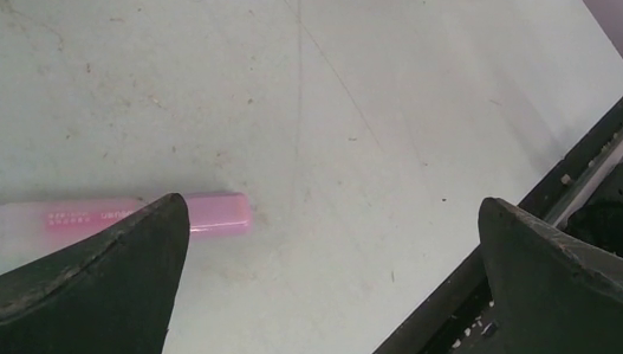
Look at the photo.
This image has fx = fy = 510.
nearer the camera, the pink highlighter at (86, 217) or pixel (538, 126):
The pink highlighter at (86, 217)
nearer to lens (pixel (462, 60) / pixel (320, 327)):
Pixel (320, 327)
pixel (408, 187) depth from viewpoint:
36.0 cm
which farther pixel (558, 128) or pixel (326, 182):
Pixel (558, 128)
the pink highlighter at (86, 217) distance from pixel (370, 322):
16.9 cm
